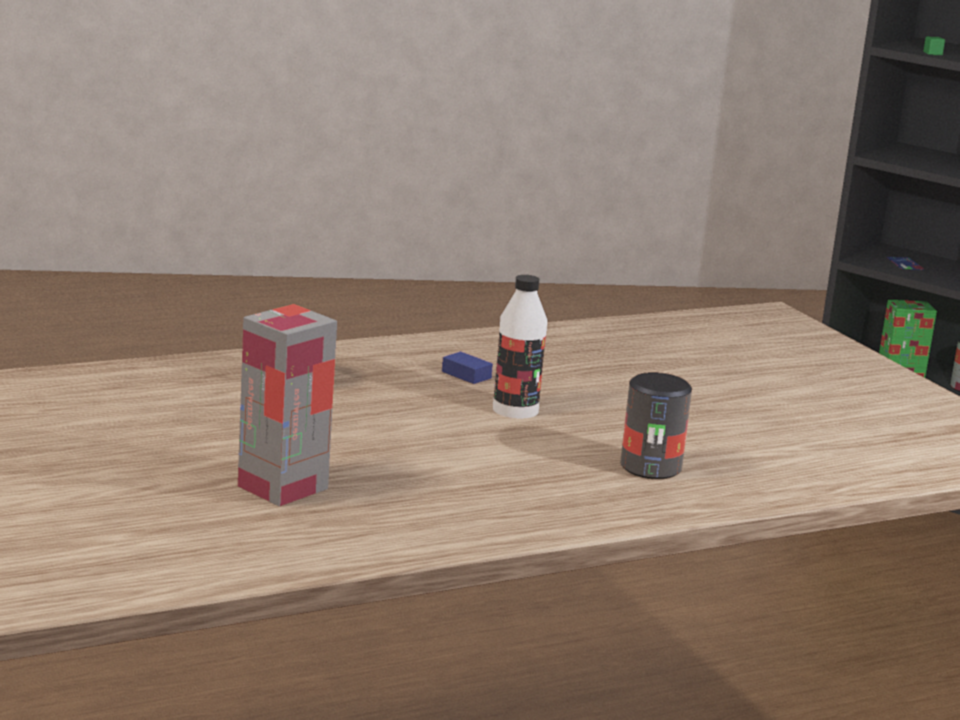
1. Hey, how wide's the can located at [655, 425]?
Roughly 7cm.
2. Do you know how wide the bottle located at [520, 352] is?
Roughly 6cm.
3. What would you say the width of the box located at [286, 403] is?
Roughly 10cm.
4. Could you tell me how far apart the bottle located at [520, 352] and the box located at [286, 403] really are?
Roughly 41cm.
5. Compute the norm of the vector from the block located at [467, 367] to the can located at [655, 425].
Roughly 36cm.
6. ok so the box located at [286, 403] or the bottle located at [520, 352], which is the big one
The box.
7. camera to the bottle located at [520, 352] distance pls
Roughly 221cm.
